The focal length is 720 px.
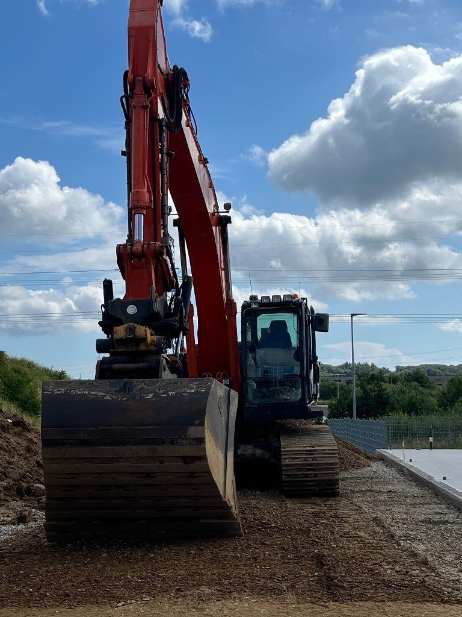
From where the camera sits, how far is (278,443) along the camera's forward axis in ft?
38.3

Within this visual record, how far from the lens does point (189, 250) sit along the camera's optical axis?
11.0 metres

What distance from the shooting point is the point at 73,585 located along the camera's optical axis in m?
5.52

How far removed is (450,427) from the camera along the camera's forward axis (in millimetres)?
27609

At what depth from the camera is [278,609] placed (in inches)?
197

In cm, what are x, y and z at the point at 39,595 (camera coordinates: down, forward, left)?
(214, 538, 143)

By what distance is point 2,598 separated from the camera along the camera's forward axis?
5.34 metres

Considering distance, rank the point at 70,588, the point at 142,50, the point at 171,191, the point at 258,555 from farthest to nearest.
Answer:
the point at 171,191 > the point at 142,50 > the point at 258,555 > the point at 70,588

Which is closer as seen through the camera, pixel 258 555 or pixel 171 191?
pixel 258 555

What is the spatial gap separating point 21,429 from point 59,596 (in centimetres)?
1125

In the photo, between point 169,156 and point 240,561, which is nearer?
point 240,561

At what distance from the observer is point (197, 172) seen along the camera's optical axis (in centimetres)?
1028

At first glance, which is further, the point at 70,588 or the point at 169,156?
the point at 169,156

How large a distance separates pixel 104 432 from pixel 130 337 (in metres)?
0.91

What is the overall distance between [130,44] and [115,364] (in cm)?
380

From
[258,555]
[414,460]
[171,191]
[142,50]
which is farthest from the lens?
[414,460]

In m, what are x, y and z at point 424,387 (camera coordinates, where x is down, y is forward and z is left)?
(8.72, 79.25, -21.32)

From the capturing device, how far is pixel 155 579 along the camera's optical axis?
5664 mm

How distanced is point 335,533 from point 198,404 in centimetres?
265

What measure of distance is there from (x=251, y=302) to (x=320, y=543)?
485 centimetres

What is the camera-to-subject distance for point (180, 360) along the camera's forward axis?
717 cm

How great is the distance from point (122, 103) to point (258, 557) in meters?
4.92

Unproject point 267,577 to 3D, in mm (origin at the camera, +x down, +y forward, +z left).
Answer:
(2161, 5785, -298)
